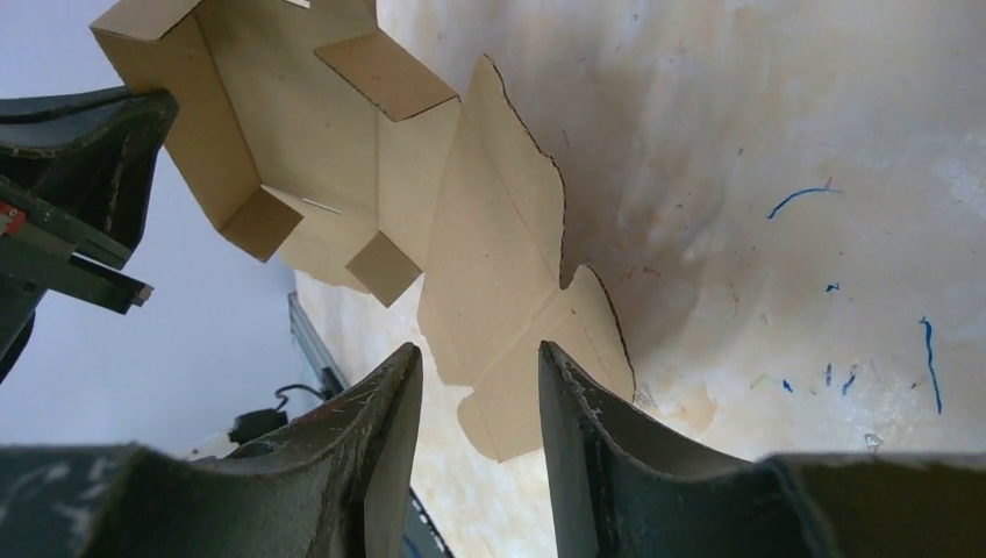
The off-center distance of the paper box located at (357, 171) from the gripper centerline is 8.3 centimetres left.
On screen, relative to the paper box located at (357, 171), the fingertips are lower.
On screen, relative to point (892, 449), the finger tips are higher.
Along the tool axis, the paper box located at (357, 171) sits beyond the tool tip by 18.4 centimetres.
